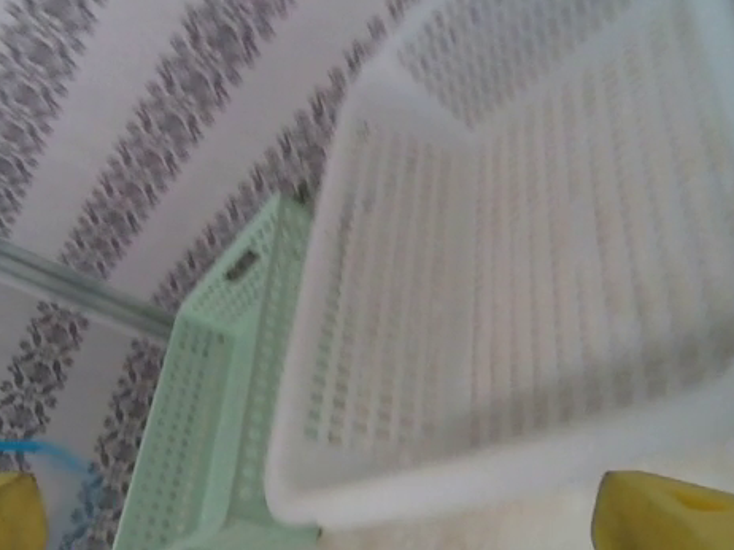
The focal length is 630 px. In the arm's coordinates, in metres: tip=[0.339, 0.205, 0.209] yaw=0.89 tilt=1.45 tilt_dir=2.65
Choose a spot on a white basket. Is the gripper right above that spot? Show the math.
White basket: pixel (561, 285)
Where the gripper would land: right of the image
Gap right in the image ≈ -0.043 m
Gap up in the image ≈ 0.212 m
Image right, in the arm's axes = (cos(yaw), sin(yaw)) = (cos(0.89), sin(0.89)) = (0.629, 0.777)
Image up, in the arm's axes = (-sin(yaw), cos(yaw)) = (-0.777, 0.629)
Move = gap right × image right + gap up × image up = -0.043 × (0.629, 0.777) + 0.212 × (-0.777, 0.629) = (-0.192, 0.100) m
New position = tip + move = (0.339, 0.205) + (-0.192, 0.100) = (0.147, 0.305) m
Distance to move = √((-0.192)² + 0.100²) = 0.216 m
Lined up (within 0.02 m)? 0.216 ≥ 0.02, so no
